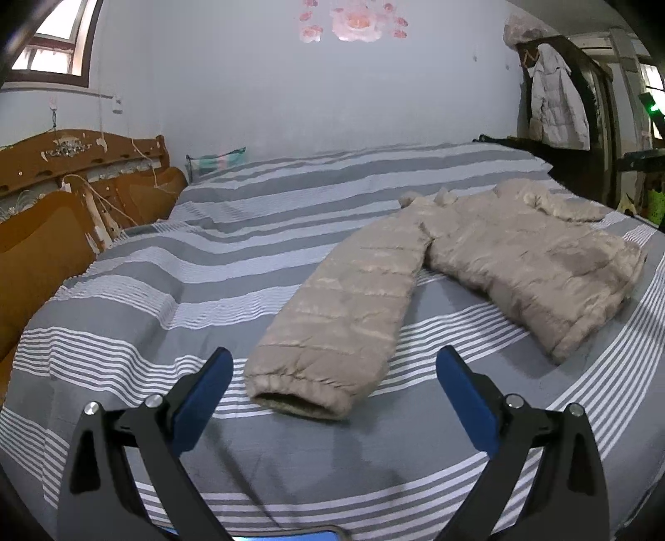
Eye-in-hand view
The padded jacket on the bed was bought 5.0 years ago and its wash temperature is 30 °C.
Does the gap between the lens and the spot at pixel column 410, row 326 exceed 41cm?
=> Nope.
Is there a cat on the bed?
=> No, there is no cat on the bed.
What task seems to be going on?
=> A gripper seems to be handling or folding a padded jacket on a bed.
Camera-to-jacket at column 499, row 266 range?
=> 26.1cm.
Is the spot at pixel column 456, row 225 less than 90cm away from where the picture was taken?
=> Yep.
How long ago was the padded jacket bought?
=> 5.0 years ago
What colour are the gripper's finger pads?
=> Dark blue
